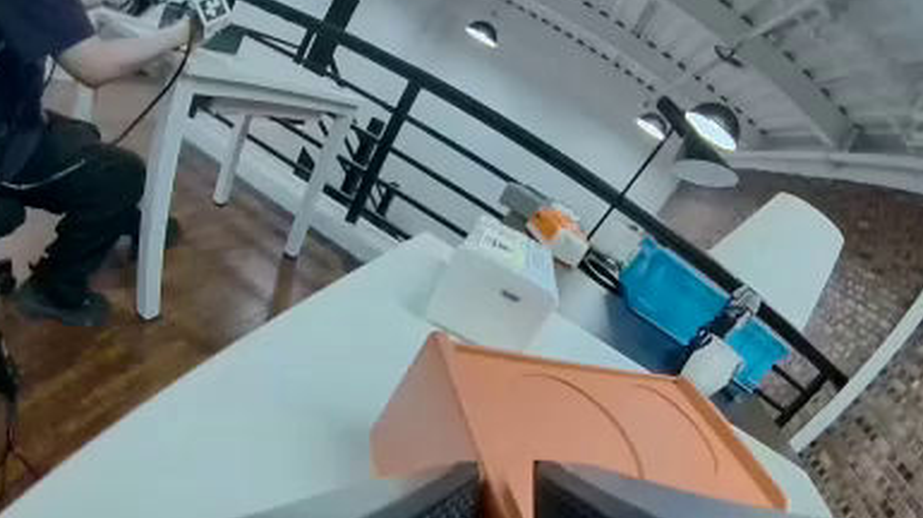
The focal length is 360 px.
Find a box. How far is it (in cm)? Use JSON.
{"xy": [495, 293], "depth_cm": 29.4}
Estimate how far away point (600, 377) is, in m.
0.219
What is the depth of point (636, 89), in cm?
418.0
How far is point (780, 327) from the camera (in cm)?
147.5
